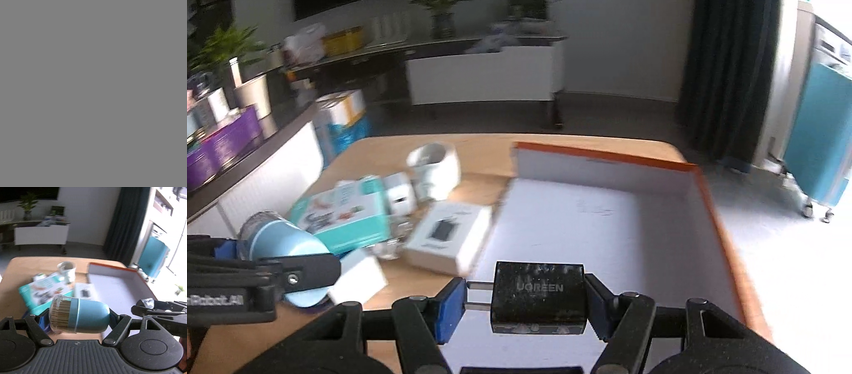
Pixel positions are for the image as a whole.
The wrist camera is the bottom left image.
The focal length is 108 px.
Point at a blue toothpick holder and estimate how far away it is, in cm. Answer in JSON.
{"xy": [78, 315], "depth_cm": 10.6}
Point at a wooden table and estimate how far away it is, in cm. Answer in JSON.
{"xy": [21, 263], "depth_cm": 39.2}
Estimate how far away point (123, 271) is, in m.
0.41
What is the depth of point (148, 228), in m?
1.27
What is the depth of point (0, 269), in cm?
92.2
